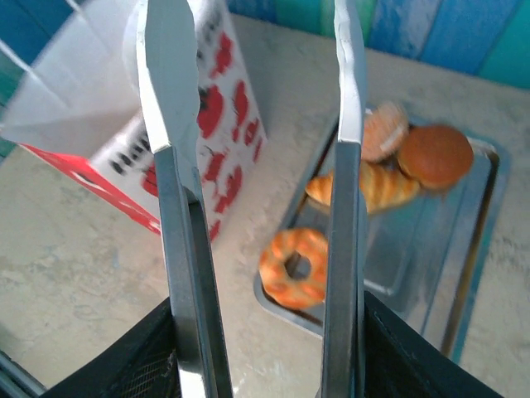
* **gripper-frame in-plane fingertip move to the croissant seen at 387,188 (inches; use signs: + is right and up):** 6.2, -4.6
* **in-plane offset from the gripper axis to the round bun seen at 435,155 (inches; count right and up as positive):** 8.7, -3.1
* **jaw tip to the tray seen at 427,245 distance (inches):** 15.8
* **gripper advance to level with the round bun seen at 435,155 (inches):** 13.4
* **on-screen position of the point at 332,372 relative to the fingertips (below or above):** below
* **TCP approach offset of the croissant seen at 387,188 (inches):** 12.6
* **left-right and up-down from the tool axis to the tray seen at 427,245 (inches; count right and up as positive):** 8.3, -7.2
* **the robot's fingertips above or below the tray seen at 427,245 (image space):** below
